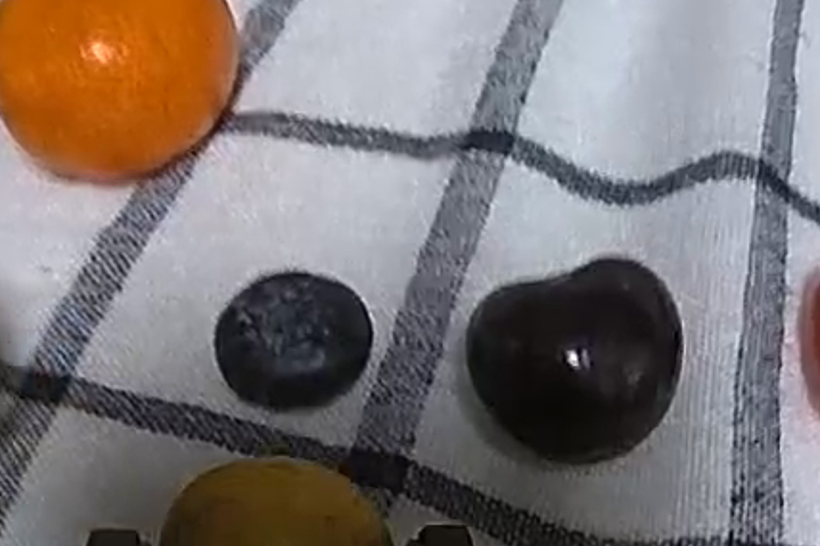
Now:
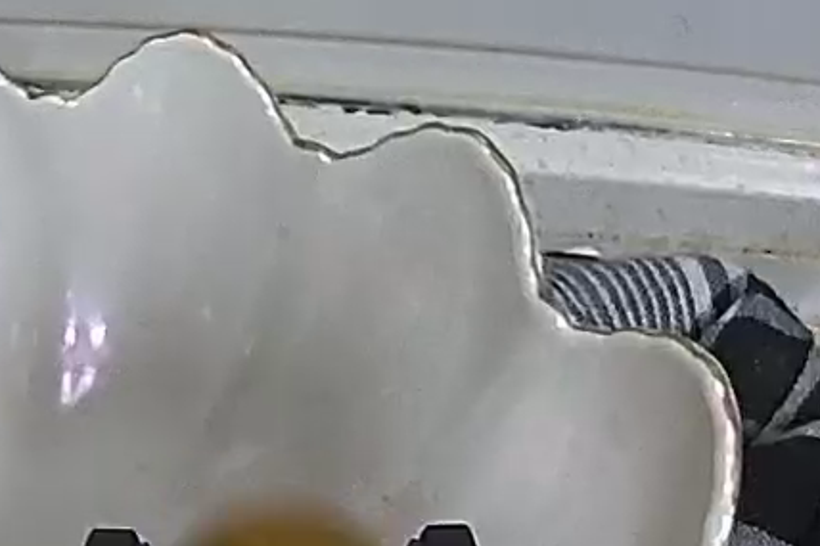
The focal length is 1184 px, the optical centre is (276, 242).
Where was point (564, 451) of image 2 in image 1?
out of view
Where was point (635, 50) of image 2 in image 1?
out of view
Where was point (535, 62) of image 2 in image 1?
out of view
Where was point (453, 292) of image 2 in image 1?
out of view
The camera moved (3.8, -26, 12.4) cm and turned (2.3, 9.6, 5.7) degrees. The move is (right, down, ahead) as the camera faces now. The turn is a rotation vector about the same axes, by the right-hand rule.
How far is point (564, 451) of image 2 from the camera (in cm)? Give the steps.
In image 1: out of view, so can't triangulate
Estimated depth: about 19.8 cm
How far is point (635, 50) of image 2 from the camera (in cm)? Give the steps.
In image 1: out of view, so can't triangulate
Estimated depth: about 23.6 cm
